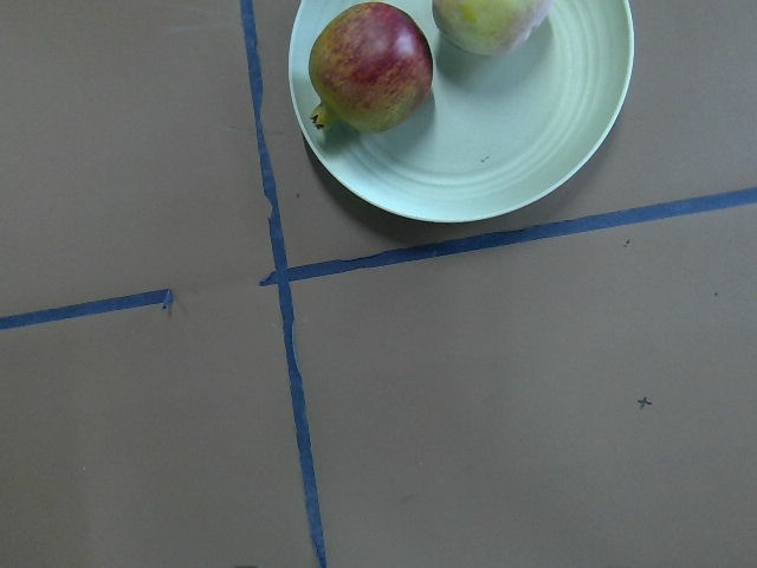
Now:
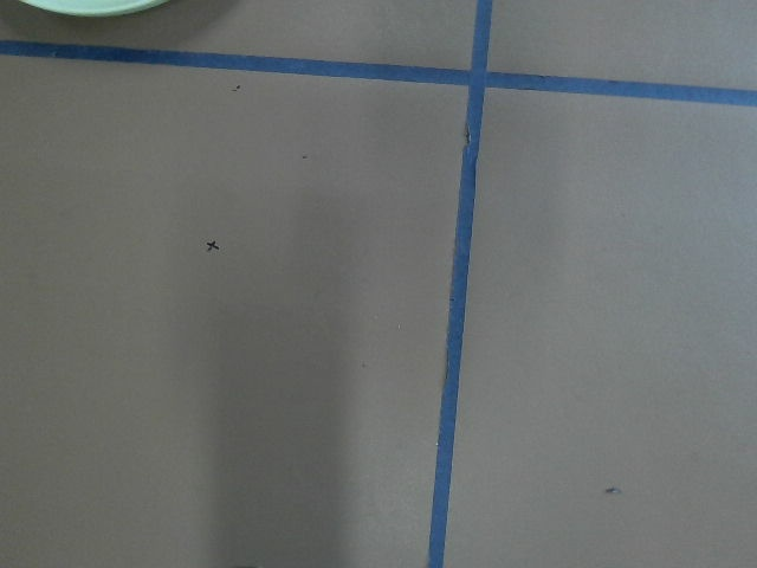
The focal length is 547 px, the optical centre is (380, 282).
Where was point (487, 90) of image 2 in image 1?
out of view
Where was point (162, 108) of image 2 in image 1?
[556, 279]
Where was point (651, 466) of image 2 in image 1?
out of view
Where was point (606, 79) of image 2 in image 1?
out of view
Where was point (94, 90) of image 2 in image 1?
[483, 278]
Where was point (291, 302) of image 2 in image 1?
[742, 441]
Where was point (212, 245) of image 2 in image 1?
[644, 402]
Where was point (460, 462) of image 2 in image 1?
out of view
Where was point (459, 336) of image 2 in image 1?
out of view
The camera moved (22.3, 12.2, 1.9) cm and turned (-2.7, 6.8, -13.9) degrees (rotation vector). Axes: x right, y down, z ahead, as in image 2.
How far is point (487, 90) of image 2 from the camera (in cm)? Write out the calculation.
Same point in image 1: out of view, so can't triangulate
Estimated depth ≈ 36.2 cm
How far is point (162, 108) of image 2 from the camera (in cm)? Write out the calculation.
Same point in image 1: (556, 279)
Lens distortion: small
Corrected for the turn = (556, 279) rotated by (2.7, -6.8, 13.9) degrees = (486, 287)
Shift in x = 486 - 162 = 324 px
Pixels from centre = 486 - 380 = 106 px
Depth = (focal length × move right - pixels from centre × move ahead) / shift = (547 × 22.3 - 106 × 1.9) / 324 = (12198.1 - 201.4) / 324 = 11996.7 / 324 = 37.0 cm
